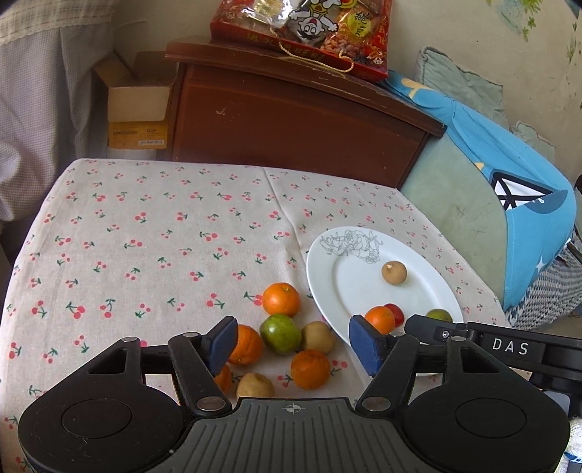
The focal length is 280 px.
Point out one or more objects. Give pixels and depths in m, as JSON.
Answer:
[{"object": "orange", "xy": [247, 343], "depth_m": 0.178}]

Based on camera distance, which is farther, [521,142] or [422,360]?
[521,142]

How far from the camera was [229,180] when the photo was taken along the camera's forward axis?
0.37m

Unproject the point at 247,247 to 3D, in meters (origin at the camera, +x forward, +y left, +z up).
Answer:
(0.284, 0.044, -0.011)

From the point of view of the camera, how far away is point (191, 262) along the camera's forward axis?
0.25 metres

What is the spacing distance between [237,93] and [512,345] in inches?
16.09

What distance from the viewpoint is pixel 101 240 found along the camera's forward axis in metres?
0.23

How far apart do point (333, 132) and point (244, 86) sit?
16.4 centimetres

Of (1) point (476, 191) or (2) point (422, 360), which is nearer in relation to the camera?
(2) point (422, 360)

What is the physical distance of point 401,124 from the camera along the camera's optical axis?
449mm

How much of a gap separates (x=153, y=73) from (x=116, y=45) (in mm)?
148

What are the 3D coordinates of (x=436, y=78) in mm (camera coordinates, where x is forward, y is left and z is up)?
(595, -385, 430)

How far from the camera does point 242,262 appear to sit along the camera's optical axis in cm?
27.0

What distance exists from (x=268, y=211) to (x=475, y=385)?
30.6 centimetres

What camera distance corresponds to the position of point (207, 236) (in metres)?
0.28

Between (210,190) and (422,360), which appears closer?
(422,360)

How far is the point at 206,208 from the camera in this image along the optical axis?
31.3cm

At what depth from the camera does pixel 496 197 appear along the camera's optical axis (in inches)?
13.99
